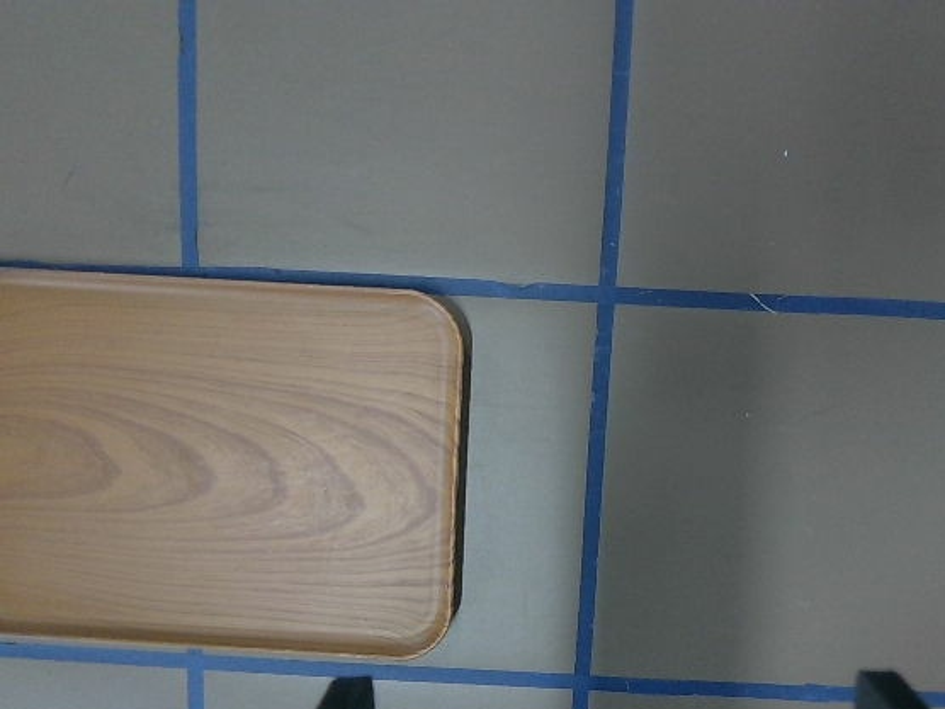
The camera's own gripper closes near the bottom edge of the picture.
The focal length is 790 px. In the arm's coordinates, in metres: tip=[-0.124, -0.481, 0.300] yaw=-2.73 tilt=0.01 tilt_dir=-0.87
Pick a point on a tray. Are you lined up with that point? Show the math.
Tray: pixel (232, 451)
Spot straight below the gripper: (574, 452)
Error right in the picture ≈ -0.208 m
Error up in the picture ≈ 0.005 m
Picture right, in the arm's axes = (cos(yaw), sin(yaw)) = (cos(-2.73), sin(-2.73)) = (-0.916, -0.400)
Picture up, in the arm's axes = (-sin(yaw), cos(yaw)) = (0.400, -0.916)
Move = error right × picture right + error up × picture up = -0.208 × (-0.916, -0.400) + 0.005 × (0.400, -0.916) = (0.193, 0.079) m
Target = tip + move = (-0.124, -0.481) + (0.193, 0.079) = (0.069, -0.402) m
Length of the move = √(0.193² + 0.079²) = 0.209 m
Lined up (within 0.02 m)? 0.209 ≥ 0.02, so no
